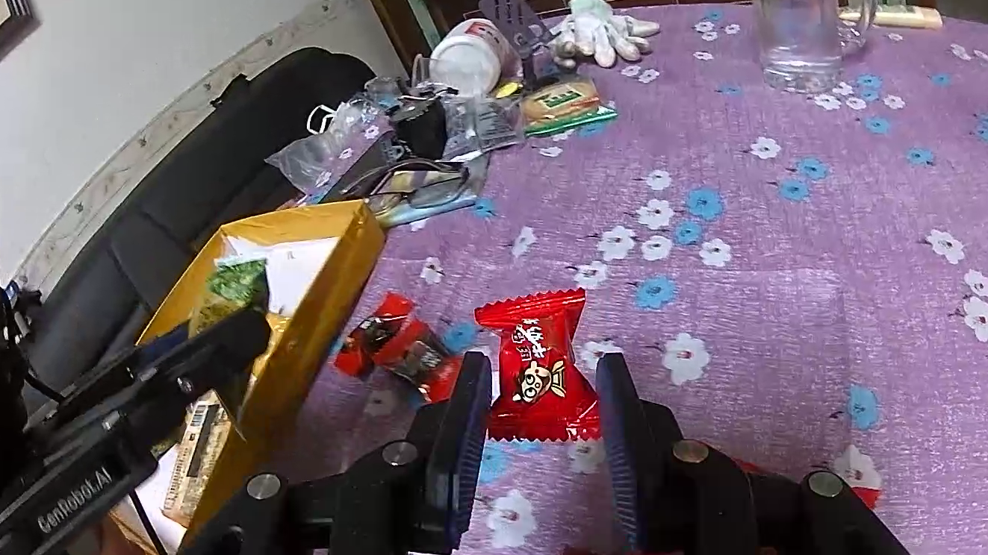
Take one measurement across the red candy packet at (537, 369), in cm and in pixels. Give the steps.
Physical size ≈ 4.0 cm
Edge pixels: (528, 295), (546, 441)
Apparent size = √((546 - 528)² + (441 - 295)²) = 147 px
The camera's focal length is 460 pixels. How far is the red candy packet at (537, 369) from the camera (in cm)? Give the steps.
Distance = focal length × physical size / apparent size = 460 × 4.0 / 147 = 12.5 cm
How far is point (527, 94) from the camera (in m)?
0.470
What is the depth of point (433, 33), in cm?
163.3
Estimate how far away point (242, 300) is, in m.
0.138
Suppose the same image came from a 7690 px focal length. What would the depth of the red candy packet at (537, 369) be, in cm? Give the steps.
Distance = focal length × physical size / apparent size = 7690 × 4.0 / 147 = 209.3 cm
